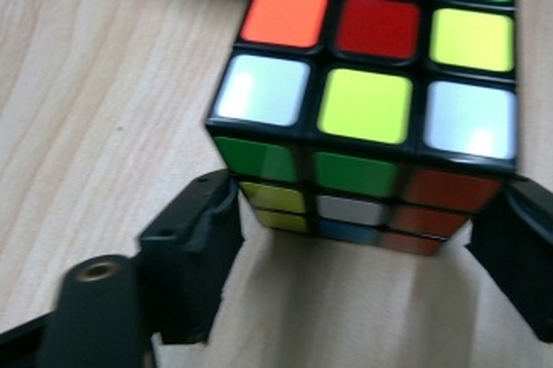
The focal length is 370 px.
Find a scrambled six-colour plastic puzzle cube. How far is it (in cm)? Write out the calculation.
Location: (366, 108)
Endpoints: (208, 127), (515, 127)
Span in pixels = 515 − 208 = 307 px
Real span ≈ 5.5 cm
Depth = focal length × real span / span in pixels = 370 × 5.5 / 307 = 6.6 cm
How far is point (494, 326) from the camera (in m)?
0.106
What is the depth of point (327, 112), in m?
0.066
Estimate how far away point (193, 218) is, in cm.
7.1
